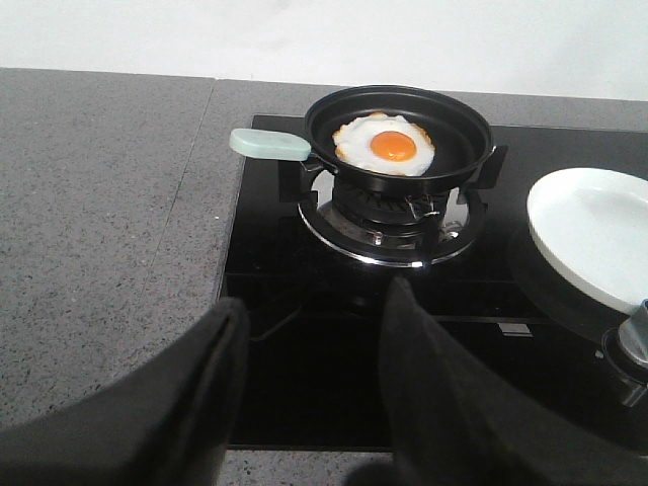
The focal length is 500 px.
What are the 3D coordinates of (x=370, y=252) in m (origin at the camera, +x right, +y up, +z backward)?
(0.038, -0.027, -0.420)

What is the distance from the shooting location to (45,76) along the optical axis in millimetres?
667

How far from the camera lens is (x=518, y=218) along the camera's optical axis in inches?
19.10

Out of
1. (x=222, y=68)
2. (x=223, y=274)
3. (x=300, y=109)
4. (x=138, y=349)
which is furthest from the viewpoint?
(x=222, y=68)

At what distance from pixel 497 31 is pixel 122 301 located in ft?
1.835

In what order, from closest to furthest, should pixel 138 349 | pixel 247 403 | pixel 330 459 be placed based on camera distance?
pixel 330 459 < pixel 247 403 < pixel 138 349

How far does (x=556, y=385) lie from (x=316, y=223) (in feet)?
0.735

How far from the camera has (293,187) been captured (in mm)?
451

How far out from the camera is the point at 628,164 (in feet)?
1.882

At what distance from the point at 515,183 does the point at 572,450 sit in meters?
0.502

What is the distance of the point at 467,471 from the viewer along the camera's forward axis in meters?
0.074

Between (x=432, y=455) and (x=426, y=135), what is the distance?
395mm

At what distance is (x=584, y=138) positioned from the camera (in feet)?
2.015

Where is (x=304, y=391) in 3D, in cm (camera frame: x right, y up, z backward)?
(-1.4, -11.4, -33.2)

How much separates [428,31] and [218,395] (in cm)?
64.3

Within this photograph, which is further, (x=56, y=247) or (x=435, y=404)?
(x=56, y=247)

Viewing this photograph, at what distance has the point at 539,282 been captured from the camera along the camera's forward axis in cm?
41.9

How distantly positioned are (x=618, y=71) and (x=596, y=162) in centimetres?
20.7

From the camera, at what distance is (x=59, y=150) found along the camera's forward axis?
53.6 cm

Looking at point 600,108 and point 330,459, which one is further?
point 600,108

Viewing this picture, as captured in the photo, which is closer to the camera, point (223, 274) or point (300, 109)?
point (223, 274)

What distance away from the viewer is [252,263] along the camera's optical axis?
0.419m

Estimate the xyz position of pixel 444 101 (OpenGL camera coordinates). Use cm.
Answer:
(11.6, 11.4, -47.9)
